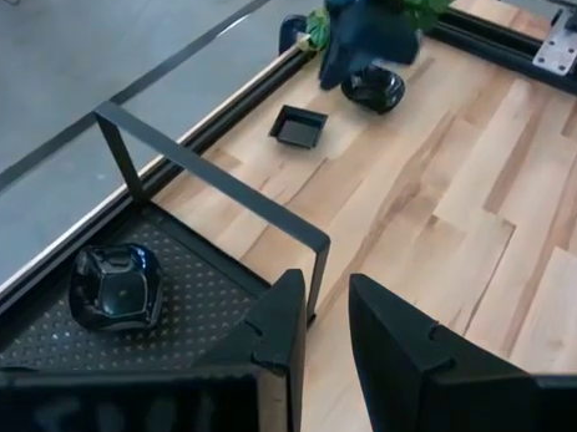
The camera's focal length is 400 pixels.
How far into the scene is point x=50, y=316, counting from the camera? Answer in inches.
15.2 in, roughly.

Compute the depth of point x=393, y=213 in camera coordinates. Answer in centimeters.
Roughly 46.3 cm.

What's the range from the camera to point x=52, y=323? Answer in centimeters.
The camera is 38.3 cm from point x=52, y=323.

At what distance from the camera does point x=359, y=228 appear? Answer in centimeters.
Somewhere near 45.1 cm.

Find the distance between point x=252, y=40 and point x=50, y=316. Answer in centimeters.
roughly 195.6 cm

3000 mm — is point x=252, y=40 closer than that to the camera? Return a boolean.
True

